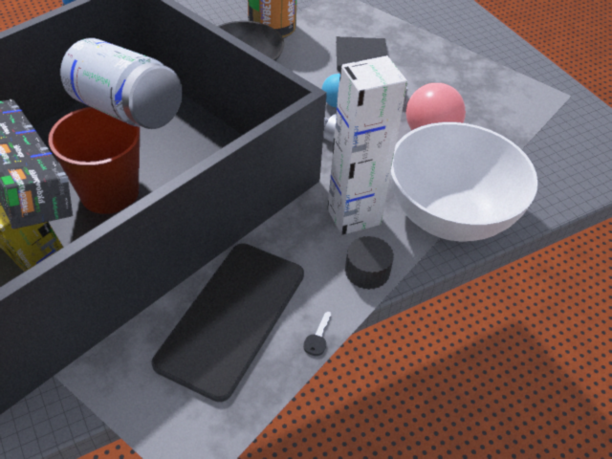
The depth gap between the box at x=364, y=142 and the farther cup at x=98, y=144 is 10.2 cm.
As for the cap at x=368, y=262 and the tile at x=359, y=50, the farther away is the tile.
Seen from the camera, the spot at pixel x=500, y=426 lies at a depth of 139.3 cm.
